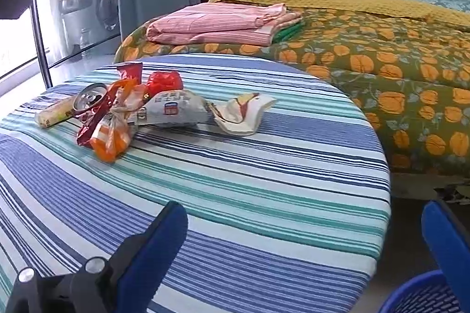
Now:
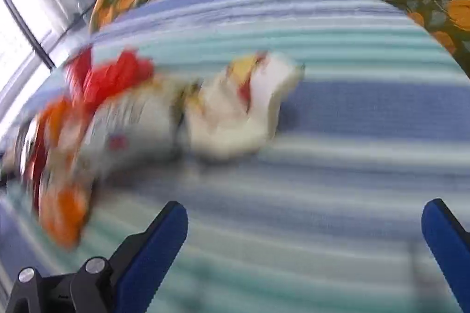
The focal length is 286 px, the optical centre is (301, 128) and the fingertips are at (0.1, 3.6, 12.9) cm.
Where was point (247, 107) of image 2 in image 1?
[244, 115]
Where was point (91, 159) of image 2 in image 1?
[147, 115]
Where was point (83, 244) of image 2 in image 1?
[117, 165]
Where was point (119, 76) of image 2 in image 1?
[174, 80]
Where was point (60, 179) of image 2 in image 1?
[118, 121]
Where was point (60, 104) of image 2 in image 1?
[131, 81]
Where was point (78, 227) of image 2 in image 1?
[118, 153]
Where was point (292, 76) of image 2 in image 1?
[271, 103]
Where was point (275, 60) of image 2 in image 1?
[263, 95]
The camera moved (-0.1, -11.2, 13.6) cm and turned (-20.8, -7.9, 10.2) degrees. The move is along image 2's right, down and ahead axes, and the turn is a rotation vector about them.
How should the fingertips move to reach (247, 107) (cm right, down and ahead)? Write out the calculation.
In image 1: (244, 115)
Lens distortion: small
Corrected for the turn = (244, 115) rotated by (20.8, 7.9, -10.2) degrees = (270, 14)
Shift in y = 14 - 107 = -93 px
Pixels from centre = 14 - 128 = -114 px
Depth = (focal length * move down - pixels from centre * move ahead) / shift = (286 * (-11.2) - (-114) * 13.6) / (-93) = (-3203.2 - (-1550.4)) / (-93) = -1652.8 / (-93) = 17.8 cm
Right of the camera = (x - centre x) * depth / focal length = (247 - 301) * 17.8 / 286 = -3.4 cm
Down from the camera = (y - centre y) * depth / focal length = (107 - 128) * 17.8 / 286 = -1.3 cm
Offset = (right, down, depth) - fingertips = (-3.4, -1.3, 17.8) - (0.1, 3.6, 12.9) = (-3.5, -4.9, 4.9) cm
Is that point where the fingertips would close? no
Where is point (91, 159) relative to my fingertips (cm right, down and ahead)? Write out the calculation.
In image 1: (147, 115)
Lens distortion: noticeable, but triangulation still works here
Corrected for the turn = (147, 115) rotated by (20.8, 7.9, -10.2) degrees = (177, 35)
Shift in y = 35 - 159 = -124 px
Pixels from centre = 35 - 128 = -93 px
Depth = (focal length * move down - pixels from centre * move ahead) / shift = (286 * (-11.2) - (-93) * 13.6) / (-124) = (-3203.2 - (-1264.8)) / (-124) = -1938.4 / (-124) = 15.6 cm
Right of the camera ~ -14.4 cm
Down from the camera ~ 2.1 cm
Offset = (right, down, depth) - fingertips = (-14.4, 2.1, 15.6) - (0.1, 3.6, 12.9) = (-14.5, -1.5, 2.7) cm
Is that point where the fingertips would close? no
